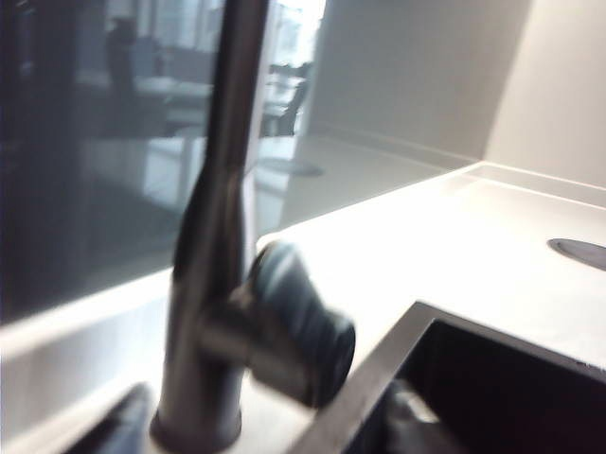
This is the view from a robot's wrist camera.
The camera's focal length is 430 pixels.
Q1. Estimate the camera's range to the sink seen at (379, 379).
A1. About 29.6 cm from the camera.

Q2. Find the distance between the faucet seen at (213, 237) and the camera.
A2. About 18.9 cm from the camera.

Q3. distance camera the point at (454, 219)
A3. It's 79.3 cm away.

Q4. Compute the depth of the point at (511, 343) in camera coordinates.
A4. Looks like 37.0 cm.

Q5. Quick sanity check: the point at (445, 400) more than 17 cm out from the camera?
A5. Yes.

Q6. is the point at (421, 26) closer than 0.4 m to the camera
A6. No.

